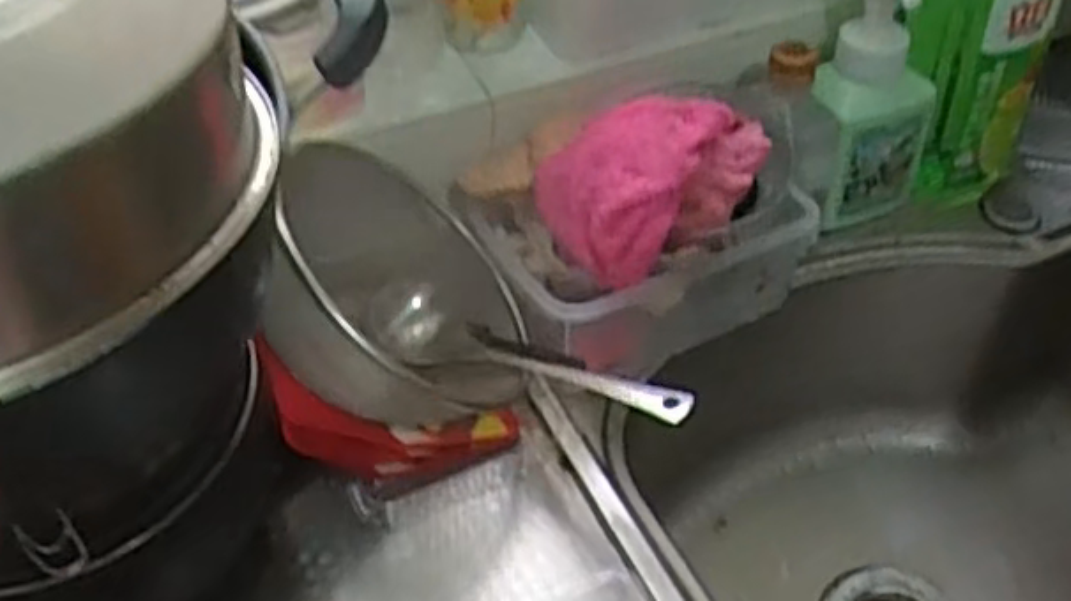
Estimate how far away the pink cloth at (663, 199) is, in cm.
63.4
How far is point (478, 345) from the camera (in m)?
0.601
